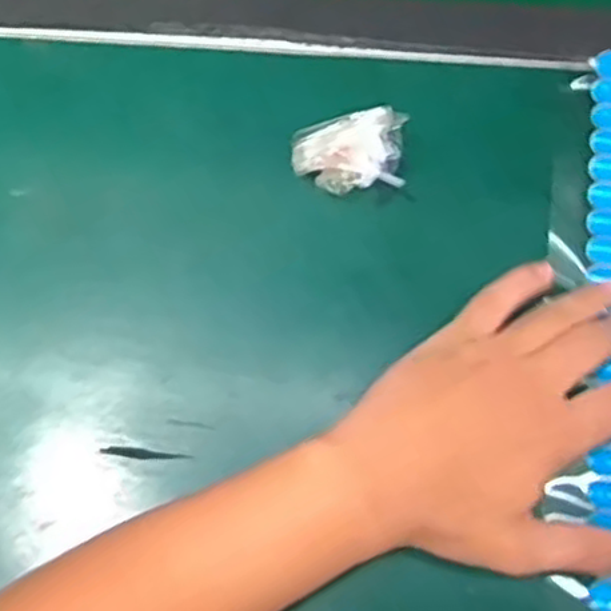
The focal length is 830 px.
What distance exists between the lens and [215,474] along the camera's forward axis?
1.430ft

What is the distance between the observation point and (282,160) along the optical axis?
1.566ft

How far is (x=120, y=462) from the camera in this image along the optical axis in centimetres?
43.4

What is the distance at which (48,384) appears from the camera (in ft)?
1.46

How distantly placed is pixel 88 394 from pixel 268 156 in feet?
0.55

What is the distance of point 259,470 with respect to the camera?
39.1 centimetres

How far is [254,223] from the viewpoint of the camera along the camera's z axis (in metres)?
0.47

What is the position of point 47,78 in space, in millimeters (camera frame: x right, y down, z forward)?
(-157, -138, 480)

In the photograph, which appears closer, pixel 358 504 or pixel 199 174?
pixel 358 504

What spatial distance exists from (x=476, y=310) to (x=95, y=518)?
21.5cm

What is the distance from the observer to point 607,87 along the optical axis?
478 mm

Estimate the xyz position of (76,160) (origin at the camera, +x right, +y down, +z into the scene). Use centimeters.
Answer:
(-13.4, -8.5, 47.0)

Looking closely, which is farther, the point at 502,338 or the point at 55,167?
the point at 55,167

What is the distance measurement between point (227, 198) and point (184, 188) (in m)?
0.03

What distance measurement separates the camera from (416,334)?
1.520ft

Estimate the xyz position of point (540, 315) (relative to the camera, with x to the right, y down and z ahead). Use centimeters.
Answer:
(11.6, 0.3, 42.7)

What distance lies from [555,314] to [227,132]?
8.08 inches

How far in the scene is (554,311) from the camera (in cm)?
43.2

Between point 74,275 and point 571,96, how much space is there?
0.30 meters

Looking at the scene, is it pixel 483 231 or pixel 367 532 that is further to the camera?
pixel 483 231

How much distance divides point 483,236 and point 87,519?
0.26 metres
